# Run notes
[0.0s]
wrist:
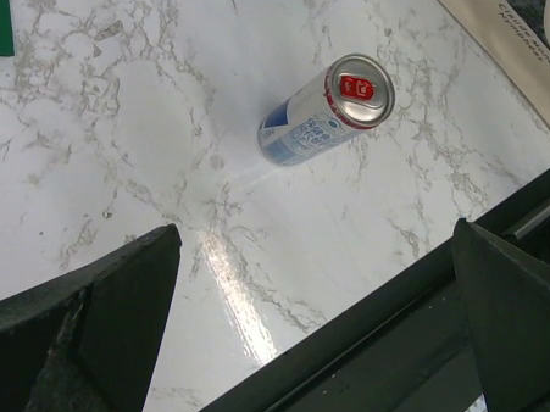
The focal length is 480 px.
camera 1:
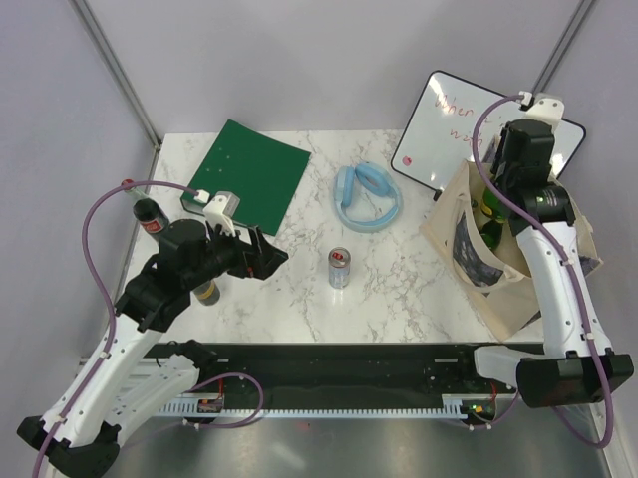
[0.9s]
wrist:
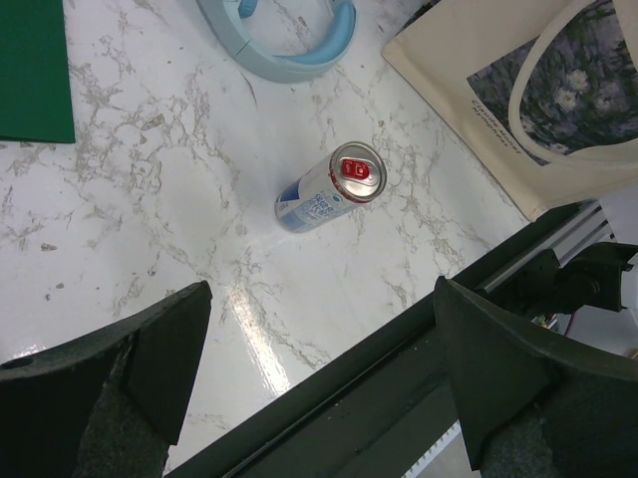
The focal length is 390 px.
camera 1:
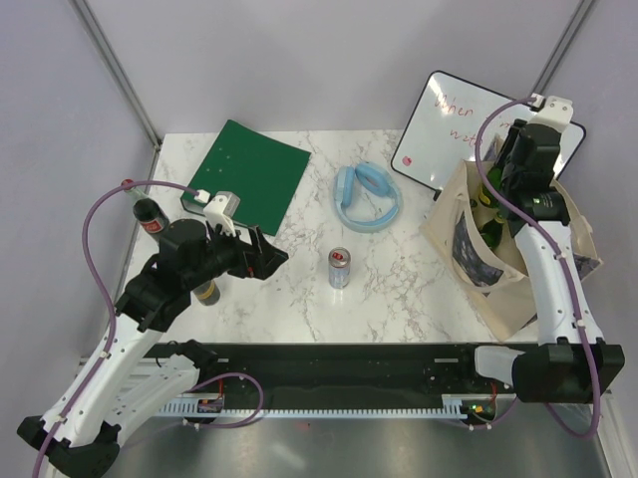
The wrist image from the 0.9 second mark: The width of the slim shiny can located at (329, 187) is 49 mm.
